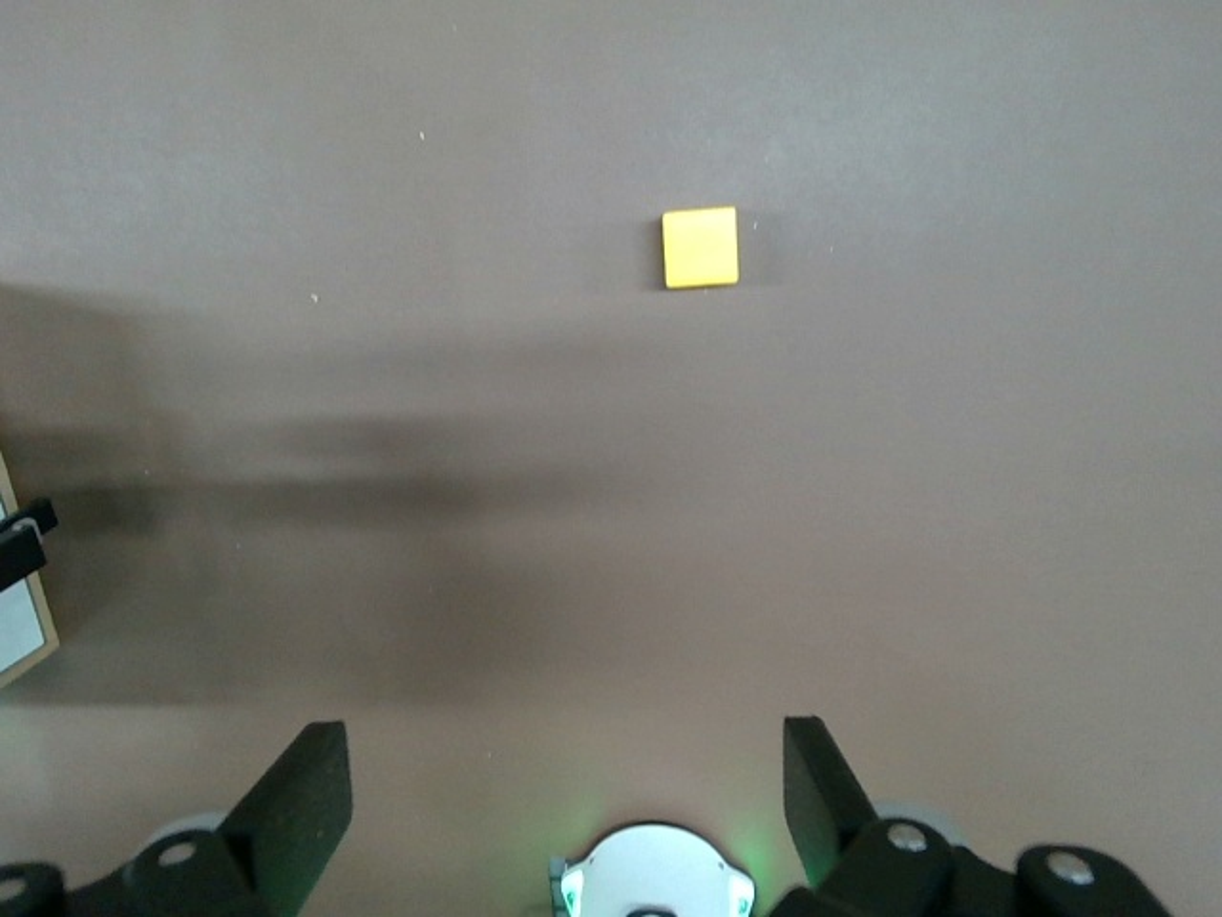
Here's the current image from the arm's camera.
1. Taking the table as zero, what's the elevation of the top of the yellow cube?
approximately 3.8 centimeters
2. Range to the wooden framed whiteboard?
approximately 67.8 centimeters
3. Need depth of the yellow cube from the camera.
approximately 51.8 centimeters
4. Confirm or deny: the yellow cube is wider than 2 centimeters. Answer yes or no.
yes
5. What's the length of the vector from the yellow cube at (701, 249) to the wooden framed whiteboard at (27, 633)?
approximately 69.8 centimeters
